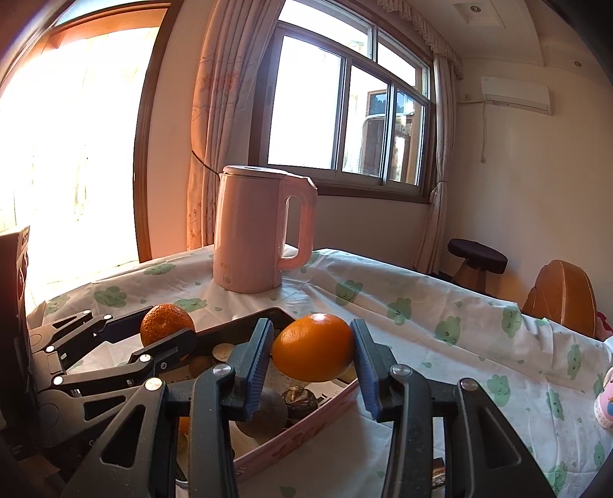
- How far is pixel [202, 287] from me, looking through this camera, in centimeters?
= 40.8
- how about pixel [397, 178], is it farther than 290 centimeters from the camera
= No
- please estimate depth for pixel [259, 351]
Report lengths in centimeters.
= 9.2
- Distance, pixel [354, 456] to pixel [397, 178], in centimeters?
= 206.8
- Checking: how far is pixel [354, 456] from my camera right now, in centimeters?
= 15.5
